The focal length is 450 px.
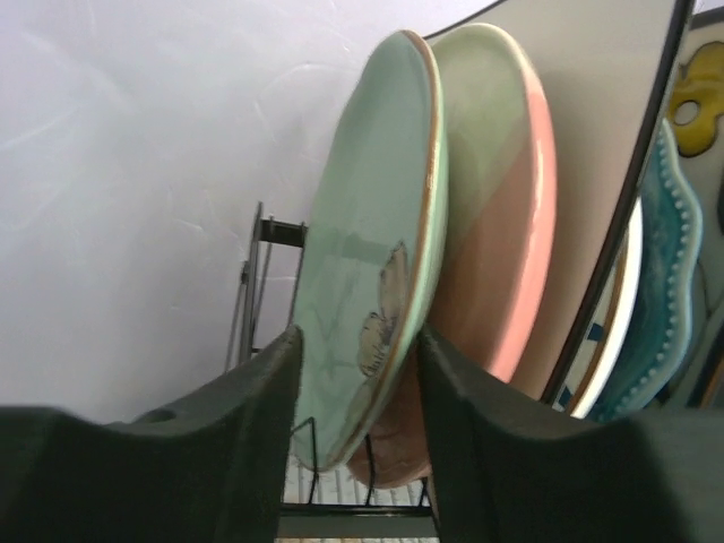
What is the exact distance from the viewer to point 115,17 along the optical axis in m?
0.25

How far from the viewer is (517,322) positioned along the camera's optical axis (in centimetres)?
12.4

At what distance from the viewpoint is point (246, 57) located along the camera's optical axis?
0.966ft

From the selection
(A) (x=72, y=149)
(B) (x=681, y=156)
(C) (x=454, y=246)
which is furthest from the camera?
(A) (x=72, y=149)

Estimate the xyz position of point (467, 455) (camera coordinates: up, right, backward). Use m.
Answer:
(-0.032, 0.019, -0.079)

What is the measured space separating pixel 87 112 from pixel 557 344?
11.49 inches

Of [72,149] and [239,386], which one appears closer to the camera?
[239,386]

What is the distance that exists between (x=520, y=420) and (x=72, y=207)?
0.33 meters

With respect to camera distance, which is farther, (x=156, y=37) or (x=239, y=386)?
(x=156, y=37)

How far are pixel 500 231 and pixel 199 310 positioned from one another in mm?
336

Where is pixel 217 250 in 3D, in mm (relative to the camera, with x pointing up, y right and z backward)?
(22, -123, -378)

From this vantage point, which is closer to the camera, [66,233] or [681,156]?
[681,156]

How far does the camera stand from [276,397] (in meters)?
0.11

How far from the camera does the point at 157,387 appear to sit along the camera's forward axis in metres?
0.43

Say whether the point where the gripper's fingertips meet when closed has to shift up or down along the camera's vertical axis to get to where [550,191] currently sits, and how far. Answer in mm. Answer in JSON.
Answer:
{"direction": "up", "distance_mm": 43}

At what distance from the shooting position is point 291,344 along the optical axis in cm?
12.8

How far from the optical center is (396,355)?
13.8 cm

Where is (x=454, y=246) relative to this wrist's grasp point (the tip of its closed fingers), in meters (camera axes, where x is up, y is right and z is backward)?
(0.029, 0.032, 0.001)

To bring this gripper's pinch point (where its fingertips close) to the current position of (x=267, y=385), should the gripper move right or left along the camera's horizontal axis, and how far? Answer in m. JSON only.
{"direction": "left", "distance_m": 0.020}

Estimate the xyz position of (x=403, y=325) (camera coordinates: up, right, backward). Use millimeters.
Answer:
(-15, 13, -137)

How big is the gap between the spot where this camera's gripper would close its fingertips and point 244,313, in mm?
123

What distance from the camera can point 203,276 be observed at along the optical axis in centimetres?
38.5

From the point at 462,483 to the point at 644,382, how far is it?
13.6 centimetres

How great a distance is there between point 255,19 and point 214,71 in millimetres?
42

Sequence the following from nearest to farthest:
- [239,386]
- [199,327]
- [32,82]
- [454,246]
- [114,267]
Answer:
[239,386] < [454,246] < [32,82] < [114,267] < [199,327]

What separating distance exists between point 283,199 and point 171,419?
1.057 ft

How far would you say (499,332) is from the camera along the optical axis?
0.410 ft
